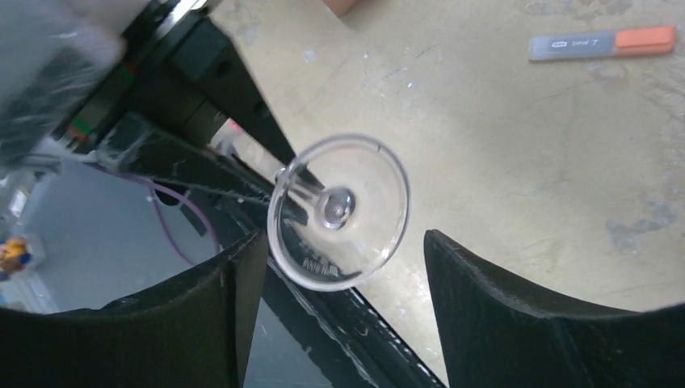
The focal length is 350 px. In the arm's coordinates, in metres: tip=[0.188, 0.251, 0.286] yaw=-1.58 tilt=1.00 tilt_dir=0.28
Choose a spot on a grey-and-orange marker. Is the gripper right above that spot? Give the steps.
Grey-and-orange marker: pixel (650, 40)
Where the gripper would land: (363, 233)
Offset right in the image ≈ 0.187 m
Offset up in the image ≈ 0.166 m
Image right, in the arm's axes = (cos(yaw), sin(yaw)) = (cos(-1.58), sin(-1.58)) = (-0.009, -1.000)
Image up, in the arm's axes = (-sin(yaw), cos(yaw)) = (1.000, -0.009)
Move = offset right * image right + offset up * image up = 0.187 * (-0.009, -1.000) + 0.166 * (1.000, -0.009) = (0.164, -0.188) m
New position = tip + move = (0.188, 0.251) + (0.164, -0.188) = (0.352, 0.063) m
Distance to move = sqrt(0.164^2 + (-0.188)^2) = 0.249 m
Lined up (within 0.02 m)? 0.249 >= 0.02, so no
